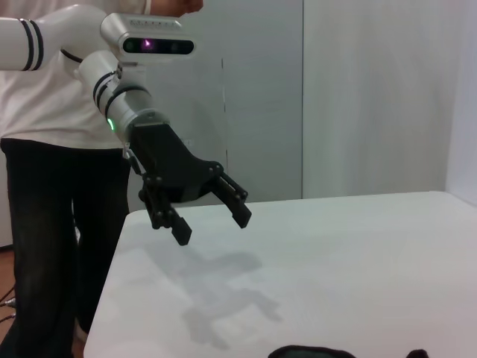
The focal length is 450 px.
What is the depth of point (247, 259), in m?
0.602
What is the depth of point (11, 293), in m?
1.622
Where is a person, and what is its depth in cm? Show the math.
Location: (60, 187)
Opposite edges: (10, 205), (127, 205)
Apparent size = 127 - 10 = 117 px
Real size ≈ 32.9 cm
Distance = focal length * real size / apparent size = 450 * 32.9 / 117 = 126.5 cm
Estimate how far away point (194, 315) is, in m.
0.484
